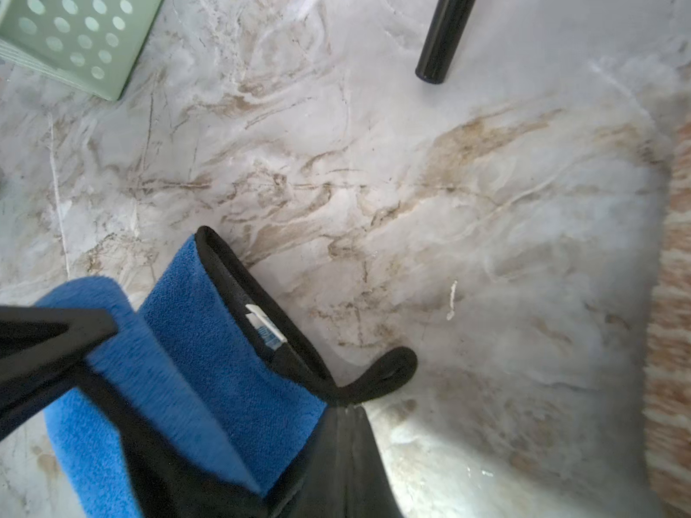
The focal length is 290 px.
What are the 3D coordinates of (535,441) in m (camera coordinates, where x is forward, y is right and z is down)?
(0.116, 0.076, 0.068)

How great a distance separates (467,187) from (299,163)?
0.100 metres

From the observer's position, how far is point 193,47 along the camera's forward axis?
0.802 ft

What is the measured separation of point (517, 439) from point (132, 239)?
0.917 feet

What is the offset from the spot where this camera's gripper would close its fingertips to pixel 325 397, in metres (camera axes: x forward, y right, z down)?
(0.036, -0.010, 0.008)

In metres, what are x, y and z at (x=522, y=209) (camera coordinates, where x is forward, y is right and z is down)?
(0.130, 0.080, -0.021)

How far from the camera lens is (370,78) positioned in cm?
17.2

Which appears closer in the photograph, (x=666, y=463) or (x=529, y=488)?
(x=666, y=463)

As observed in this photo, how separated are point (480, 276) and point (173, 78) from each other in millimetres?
283

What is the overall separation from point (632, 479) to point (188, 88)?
33.7cm

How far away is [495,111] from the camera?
141 millimetres

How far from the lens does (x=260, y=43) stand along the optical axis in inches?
8.39

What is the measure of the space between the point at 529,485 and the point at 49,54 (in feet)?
1.289

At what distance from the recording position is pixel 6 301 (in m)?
0.296

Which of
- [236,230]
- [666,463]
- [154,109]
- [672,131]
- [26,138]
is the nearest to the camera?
[666,463]

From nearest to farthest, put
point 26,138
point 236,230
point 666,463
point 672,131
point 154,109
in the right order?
point 666,463
point 672,131
point 236,230
point 154,109
point 26,138

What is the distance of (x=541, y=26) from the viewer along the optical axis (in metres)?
0.139

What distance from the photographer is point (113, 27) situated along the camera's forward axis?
246 millimetres

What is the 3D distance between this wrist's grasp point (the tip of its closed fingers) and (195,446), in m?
0.054

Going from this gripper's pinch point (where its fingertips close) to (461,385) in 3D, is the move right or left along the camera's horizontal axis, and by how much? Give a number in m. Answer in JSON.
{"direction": "right", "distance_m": 0.050}

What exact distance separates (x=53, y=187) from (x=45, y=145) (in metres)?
0.062

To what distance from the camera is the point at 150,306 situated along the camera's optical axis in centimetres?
16.4

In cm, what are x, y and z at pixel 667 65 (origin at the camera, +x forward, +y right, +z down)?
(11.8, 13.3, -7.4)

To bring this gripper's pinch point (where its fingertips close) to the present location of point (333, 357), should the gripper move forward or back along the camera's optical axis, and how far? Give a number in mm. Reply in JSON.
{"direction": "forward", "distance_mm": 58}

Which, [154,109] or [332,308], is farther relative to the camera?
[154,109]

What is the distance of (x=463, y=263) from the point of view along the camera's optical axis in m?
0.136

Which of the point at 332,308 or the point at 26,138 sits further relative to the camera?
the point at 26,138
